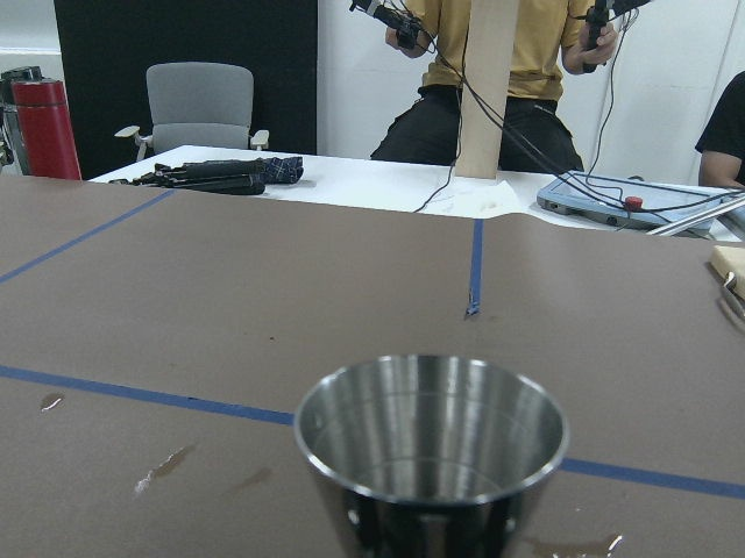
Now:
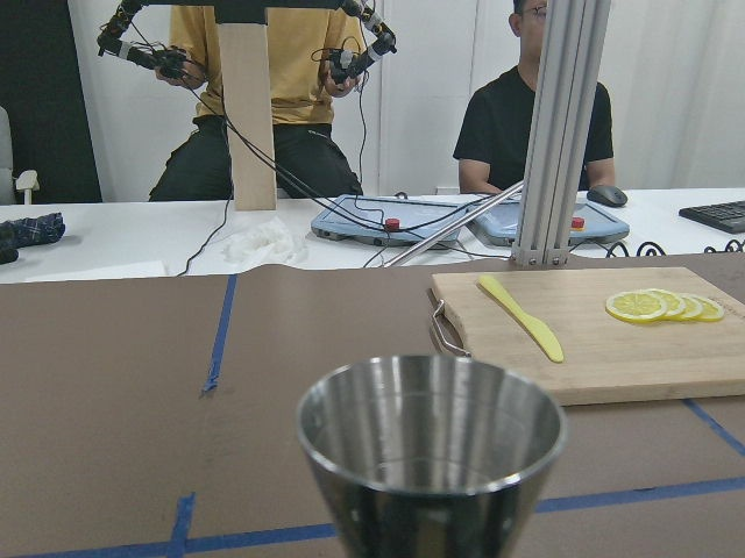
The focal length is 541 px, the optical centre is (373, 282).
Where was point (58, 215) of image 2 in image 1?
[300, 159]
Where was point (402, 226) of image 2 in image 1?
[644, 206]
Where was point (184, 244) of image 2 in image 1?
[408, 199]
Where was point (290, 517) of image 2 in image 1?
[583, 448]
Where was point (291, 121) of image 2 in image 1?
[518, 94]
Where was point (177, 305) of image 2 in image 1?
[427, 236]
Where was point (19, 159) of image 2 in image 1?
[254, 120]
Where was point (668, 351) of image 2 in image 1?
out of view
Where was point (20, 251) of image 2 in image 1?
[266, 186]
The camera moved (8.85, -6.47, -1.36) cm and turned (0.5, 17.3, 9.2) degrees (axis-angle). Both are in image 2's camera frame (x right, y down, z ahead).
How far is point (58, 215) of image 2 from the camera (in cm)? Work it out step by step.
In image 1: (300, 159)
Lens distortion: small
With the camera's turn undone = (300, 159) rotated by (-0.5, -17.3, -9.2) degrees = (101, 181)
Parallax in x = 101 - 58 = 43 px
Pixels from centre = 101 - 373 = -272 px
Depth = (focal length * move right - pixels from centre * move ahead) / parallax = (541 * 8.85 - (-272) * (-1.36)) / 43 = (4787.85 - 369.92) / 43 = 4417.93 / 43 = 102.7 cm
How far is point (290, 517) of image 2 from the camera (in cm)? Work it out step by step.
In image 1: (583, 448)
Lens distortion: small
With the camera's turn undone = (583, 448) rotated by (-0.5, -17.3, -9.2) degrees = (433, 420)
Parallax in x = 433 - 290 = 143 px
Pixels from centre = 433 - 373 = 60 px
Depth = (focal length * move right - pixels from centre * move ahead) / parallax = (541 * 8.85 - 60 * (-1.36)) / 143 = (4787.85 - (-81.6)) / 143 = 4869.45 / 143 = 34.1 cm
